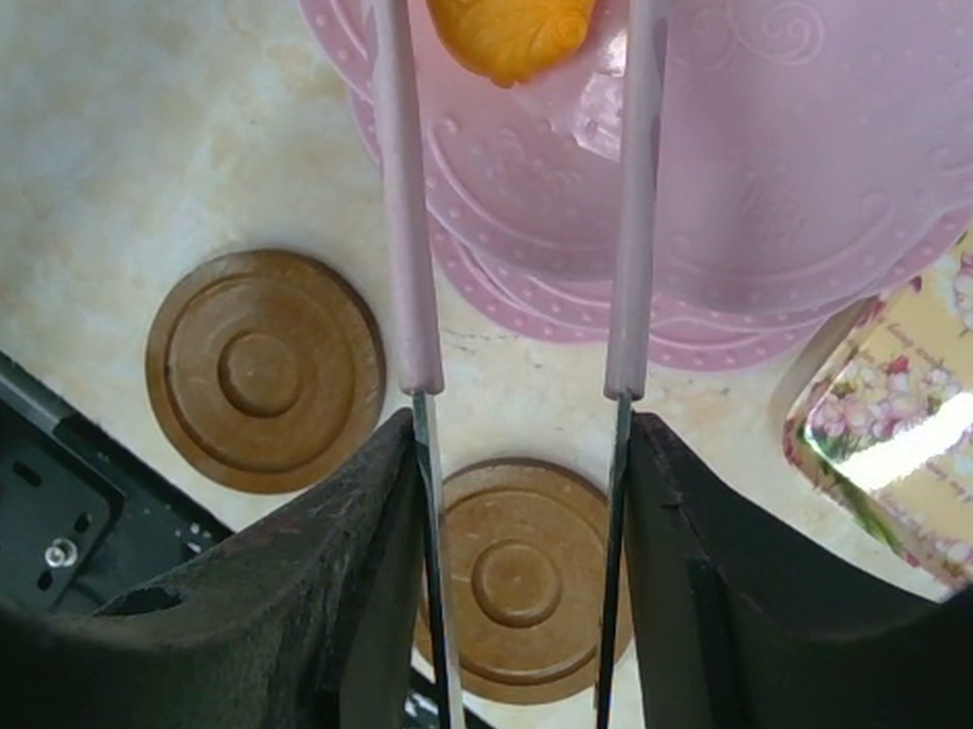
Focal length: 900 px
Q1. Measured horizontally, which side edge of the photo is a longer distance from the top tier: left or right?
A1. left

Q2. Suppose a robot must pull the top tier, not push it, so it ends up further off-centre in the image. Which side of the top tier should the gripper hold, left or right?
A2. right

